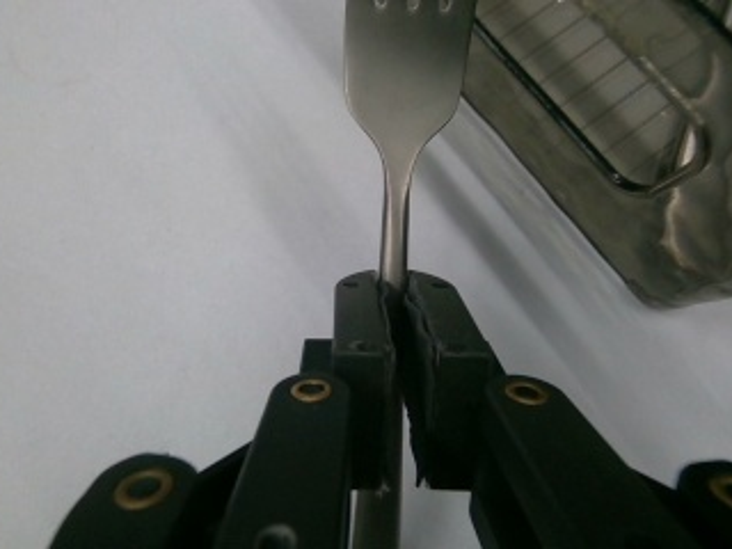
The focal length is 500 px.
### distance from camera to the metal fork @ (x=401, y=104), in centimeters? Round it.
Approximately 10 centimeters.

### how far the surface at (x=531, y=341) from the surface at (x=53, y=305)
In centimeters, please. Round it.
I'd say 14 centimeters.

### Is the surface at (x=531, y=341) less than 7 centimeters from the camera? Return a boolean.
False

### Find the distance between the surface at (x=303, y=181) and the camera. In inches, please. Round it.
Maybe 6 inches.

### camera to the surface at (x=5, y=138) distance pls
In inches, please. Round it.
Roughly 6 inches from the viewpoint.

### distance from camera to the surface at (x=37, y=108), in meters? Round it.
That's 0.16 meters.

